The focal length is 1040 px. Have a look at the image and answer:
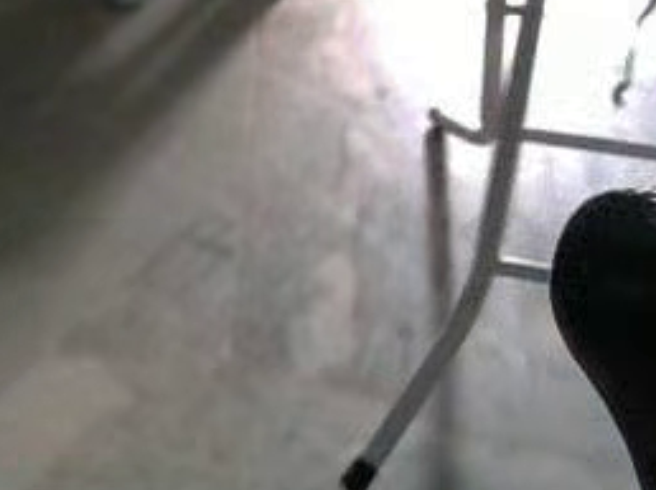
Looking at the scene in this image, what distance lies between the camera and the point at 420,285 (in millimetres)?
1175

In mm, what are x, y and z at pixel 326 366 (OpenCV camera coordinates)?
(-5, 126, 1089)

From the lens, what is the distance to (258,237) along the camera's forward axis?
1231mm

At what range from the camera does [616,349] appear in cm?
9.7

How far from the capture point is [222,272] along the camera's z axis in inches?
46.75

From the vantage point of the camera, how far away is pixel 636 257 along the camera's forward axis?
0.321 feet

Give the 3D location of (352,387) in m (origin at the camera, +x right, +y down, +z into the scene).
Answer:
(0.021, 0.144, 1.070)

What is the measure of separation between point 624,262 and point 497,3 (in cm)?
85.5

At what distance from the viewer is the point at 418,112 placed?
4.636 ft

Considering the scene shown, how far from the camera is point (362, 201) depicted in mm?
1276

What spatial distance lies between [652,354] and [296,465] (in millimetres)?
933

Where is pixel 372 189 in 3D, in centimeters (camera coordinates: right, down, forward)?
(5.2, -7.0, 129.7)

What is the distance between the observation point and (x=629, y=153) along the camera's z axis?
112.2 cm

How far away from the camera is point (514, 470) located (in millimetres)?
1001
